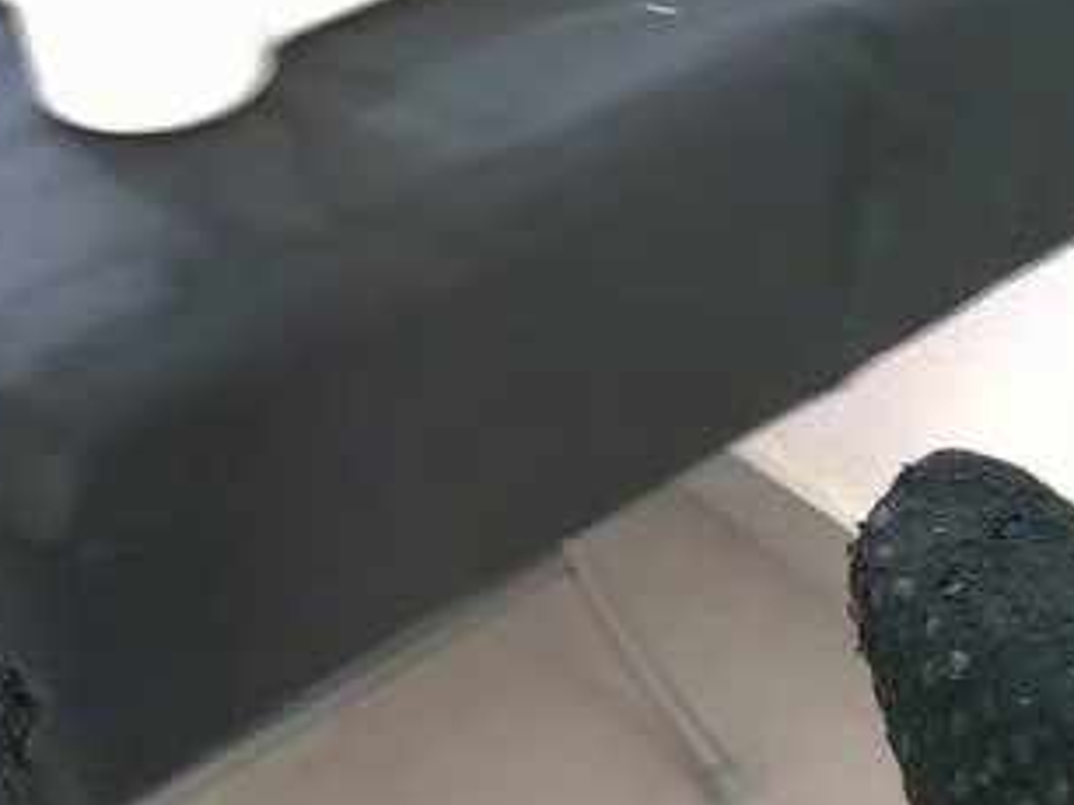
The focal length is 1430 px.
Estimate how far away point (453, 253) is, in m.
0.311
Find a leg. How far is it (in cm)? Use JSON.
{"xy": [725, 775], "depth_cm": 101.8}
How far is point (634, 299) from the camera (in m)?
0.347
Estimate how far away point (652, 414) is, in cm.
37.5
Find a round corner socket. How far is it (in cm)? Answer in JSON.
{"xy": [134, 57], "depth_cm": 31.5}
